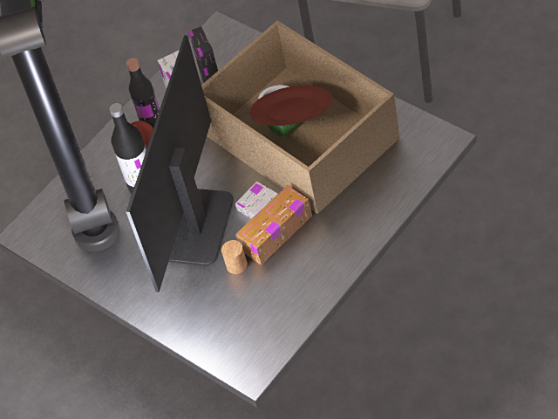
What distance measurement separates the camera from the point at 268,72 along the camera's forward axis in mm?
4137

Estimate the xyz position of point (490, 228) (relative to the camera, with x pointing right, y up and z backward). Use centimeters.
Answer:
(64.3, -5.7, -486.6)

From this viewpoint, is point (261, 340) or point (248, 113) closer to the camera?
point (261, 340)

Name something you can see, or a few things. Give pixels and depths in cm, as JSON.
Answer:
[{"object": "bottle", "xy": [126, 146], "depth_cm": 385.2}]

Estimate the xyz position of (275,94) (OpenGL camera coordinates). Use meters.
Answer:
(-0.008, 0.286, -3.995)

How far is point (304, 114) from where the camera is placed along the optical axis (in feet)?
12.757

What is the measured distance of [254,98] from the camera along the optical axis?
13.586ft

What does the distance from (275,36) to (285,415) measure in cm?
114.8

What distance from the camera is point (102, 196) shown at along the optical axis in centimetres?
384.6

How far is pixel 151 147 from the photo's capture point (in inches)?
140.06

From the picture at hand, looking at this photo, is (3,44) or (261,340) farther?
(261,340)

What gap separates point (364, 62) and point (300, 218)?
5.192ft

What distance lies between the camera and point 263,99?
13.072ft

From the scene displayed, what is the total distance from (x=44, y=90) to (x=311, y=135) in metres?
0.788

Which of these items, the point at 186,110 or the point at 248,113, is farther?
the point at 248,113

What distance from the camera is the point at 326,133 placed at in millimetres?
4036

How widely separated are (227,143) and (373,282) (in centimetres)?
97.3

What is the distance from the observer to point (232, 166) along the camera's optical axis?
4.021m
